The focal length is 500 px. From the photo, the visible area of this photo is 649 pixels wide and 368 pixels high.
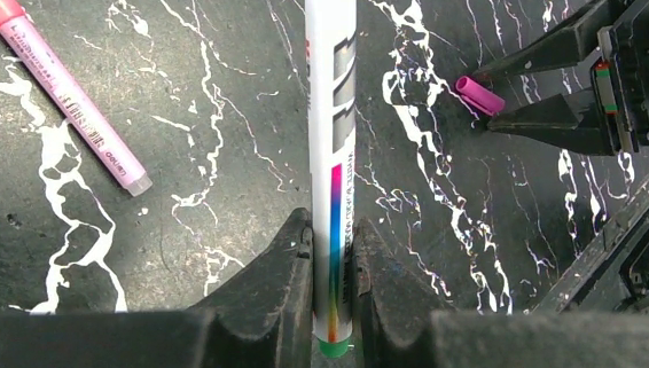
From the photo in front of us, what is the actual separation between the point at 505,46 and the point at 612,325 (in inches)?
14.78

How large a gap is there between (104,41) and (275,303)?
0.17 metres

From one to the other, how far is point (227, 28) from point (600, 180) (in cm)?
37.1

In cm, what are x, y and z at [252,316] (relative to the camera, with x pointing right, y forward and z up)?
(-1.0, 7.4, -1.9)

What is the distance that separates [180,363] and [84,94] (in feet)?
0.62

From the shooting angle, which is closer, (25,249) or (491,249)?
(25,249)

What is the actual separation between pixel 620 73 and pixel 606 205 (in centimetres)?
22.0

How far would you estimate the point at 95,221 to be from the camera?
0.21 metres

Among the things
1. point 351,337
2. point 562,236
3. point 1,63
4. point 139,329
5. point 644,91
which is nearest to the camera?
point 139,329

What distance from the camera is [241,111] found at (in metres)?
0.25

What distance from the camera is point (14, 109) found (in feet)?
0.63

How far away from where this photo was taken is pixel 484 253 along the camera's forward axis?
35.0 centimetres

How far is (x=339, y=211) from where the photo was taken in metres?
0.11

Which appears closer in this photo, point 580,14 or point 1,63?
point 1,63

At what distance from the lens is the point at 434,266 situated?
32.0cm

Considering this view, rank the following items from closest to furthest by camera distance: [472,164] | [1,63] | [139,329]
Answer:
[139,329] → [1,63] → [472,164]

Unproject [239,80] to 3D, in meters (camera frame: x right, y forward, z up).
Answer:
(-0.042, 0.246, 0.051)

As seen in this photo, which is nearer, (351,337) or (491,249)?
(351,337)

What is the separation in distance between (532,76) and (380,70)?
0.16m

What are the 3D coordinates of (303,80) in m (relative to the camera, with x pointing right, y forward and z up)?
(-0.011, 0.268, 0.056)

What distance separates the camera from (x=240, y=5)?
9.73 inches

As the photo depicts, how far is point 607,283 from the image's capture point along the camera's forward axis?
448 millimetres

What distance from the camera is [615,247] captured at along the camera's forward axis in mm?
459
